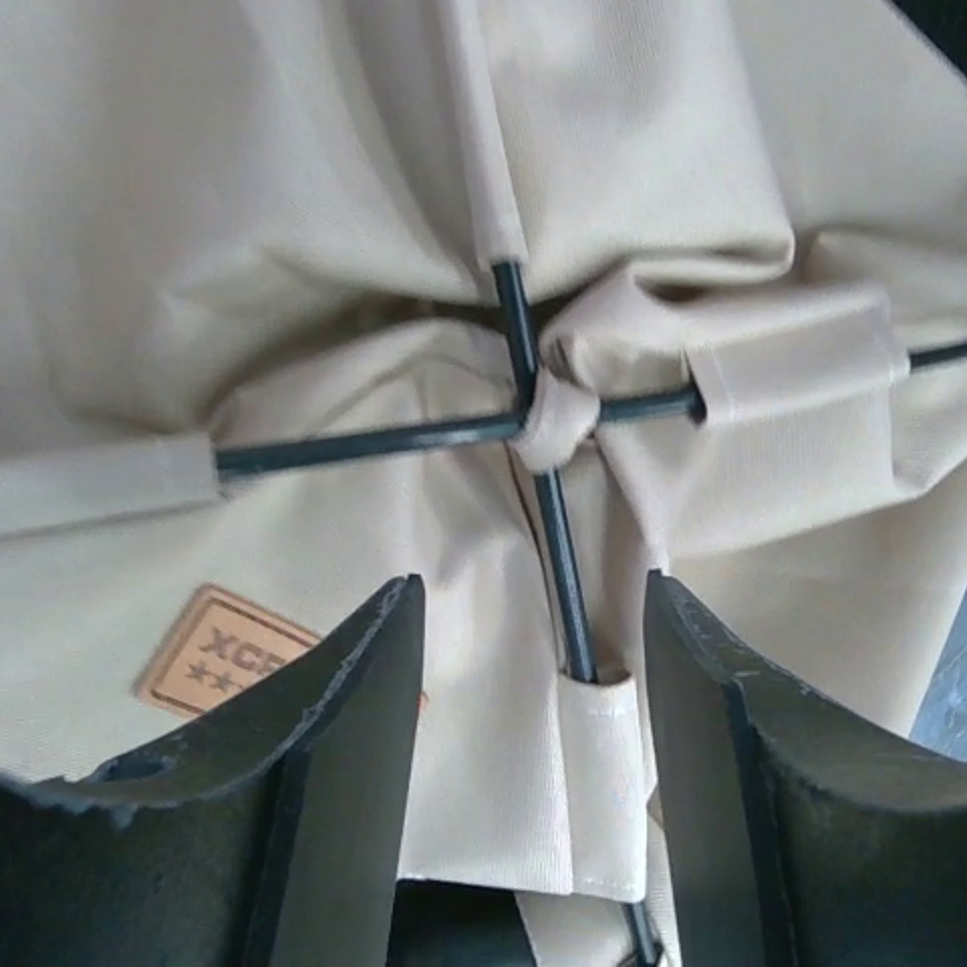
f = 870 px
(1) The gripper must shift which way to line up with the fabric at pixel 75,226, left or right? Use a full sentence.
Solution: Relative to my fingers, the fabric at pixel 75,226 is on my left.
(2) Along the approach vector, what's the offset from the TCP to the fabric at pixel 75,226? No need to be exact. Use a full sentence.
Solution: Moving straight along its axis, the tool tip reaches the level of the fabric at pixel 75,226 after 9 centimetres.
